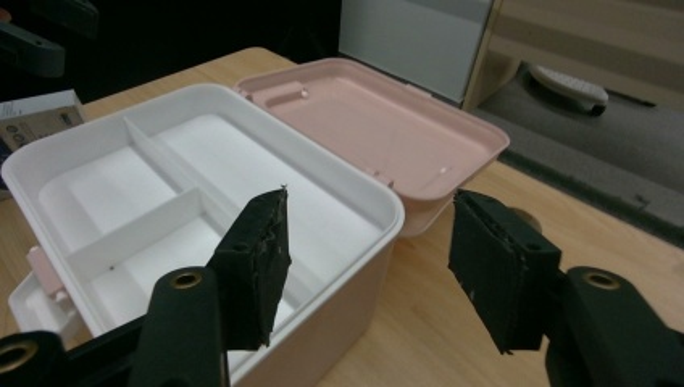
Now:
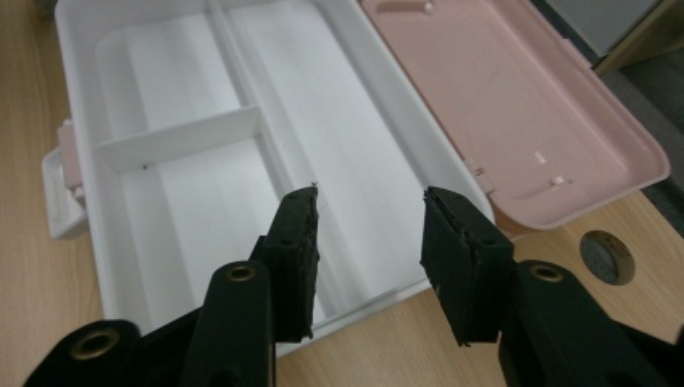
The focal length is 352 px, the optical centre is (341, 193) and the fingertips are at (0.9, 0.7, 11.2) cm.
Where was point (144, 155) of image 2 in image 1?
[108, 256]
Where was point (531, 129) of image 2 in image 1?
[412, 146]
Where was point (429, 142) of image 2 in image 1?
[338, 170]
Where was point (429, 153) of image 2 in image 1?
[343, 182]
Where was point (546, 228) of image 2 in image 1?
[441, 196]
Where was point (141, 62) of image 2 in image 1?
[82, 192]
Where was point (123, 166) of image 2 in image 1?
[91, 273]
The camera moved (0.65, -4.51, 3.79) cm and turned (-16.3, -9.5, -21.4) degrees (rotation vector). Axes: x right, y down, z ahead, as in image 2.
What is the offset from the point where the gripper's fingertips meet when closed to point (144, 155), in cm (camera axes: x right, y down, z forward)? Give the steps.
In image 1: (108, 256)
Lens distortion: small
Corrected for the turn = (108, 256) rotated by (16.3, 9.5, 21.4) degrees = (191, 83)
Shift in y = 83 - 155 = -72 px
Pixels from centre = 83 - 193 = -110 px
Depth = (focal length * move down - pixels from centre * move ahead) / shift = (352 * (-4.51) - (-110) * 3.79) / (-72) = (-1587.52 - (-416.9)) / (-72) = -1170.62 / (-72) = 16.3 cm
Right of the camera = (x - centre x) * depth / focal length = (144 - 341) * 16.3 / 352 = -9.1 cm
Down from the camera = (y - centre y) * depth / focal length = (155 - 193) * 16.3 / 352 = -1.8 cm
Offset = (right, down, depth) - fingertips = (-9.1, -1.8, 16.3) - (0.9, 0.7, 11.2) = (-10.0, -2.5, 5.1) cm
Would closing now pinch that exact spot? no
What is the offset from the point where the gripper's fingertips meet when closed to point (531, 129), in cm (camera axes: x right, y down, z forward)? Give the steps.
In image 1: (412, 146)
Lens distortion: small
Corrected for the turn = (412, 146) rotated by (16.3, 9.5, 21.4) degrees = (516, 80)
Shift in y = 80 - 129 = -49 px
Pixels from centre = 80 - 193 = -113 px
Depth = (focal length * move down - pixels from centre * move ahead) / shift = (352 * (-4.51) - (-113) * 3.79) / (-49) = (-1587.52 - (-428.27)) / (-49) = -1159.25 / (-49) = 23.7 cm
Right of the camera = (x - centre x) * depth / focal length = (531 - 341) * 23.7 / 352 = 12.8 cm
Down from the camera = (y - centre y) * depth / focal length = (129 - 193) * 23.7 / 352 = -4.3 cm
Offset = (right, down, depth) - fingertips = (12.8, -4.3, 23.7) - (0.9, 0.7, 11.2) = (11.9, -5.0, 12.5) cm
Would closing now pinch that exact spot? no
